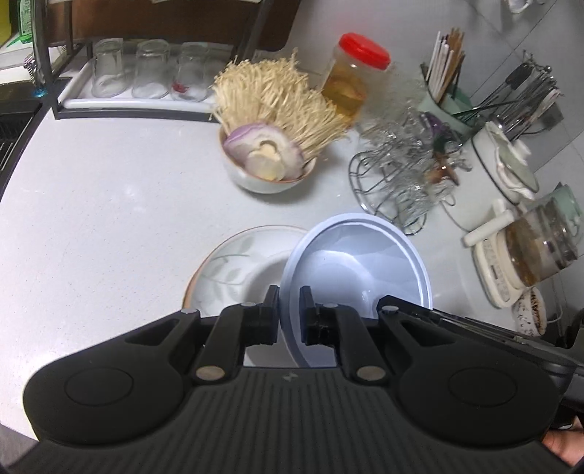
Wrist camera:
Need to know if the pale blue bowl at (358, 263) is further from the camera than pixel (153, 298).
Nope.
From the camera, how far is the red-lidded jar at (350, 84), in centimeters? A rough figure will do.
41
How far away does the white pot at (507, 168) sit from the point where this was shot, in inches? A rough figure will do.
14
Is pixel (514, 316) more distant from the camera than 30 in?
Nope.
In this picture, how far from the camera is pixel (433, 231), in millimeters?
453
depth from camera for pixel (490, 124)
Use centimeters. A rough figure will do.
42
